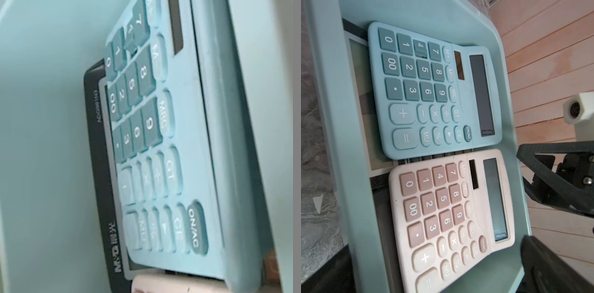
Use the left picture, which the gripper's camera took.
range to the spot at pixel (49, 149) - 27.1 cm
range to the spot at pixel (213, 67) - 11.8 cm
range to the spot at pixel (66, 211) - 26.6 cm
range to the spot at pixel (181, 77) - 14.0 cm
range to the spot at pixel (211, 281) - 13.5 cm
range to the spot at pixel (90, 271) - 26.2 cm
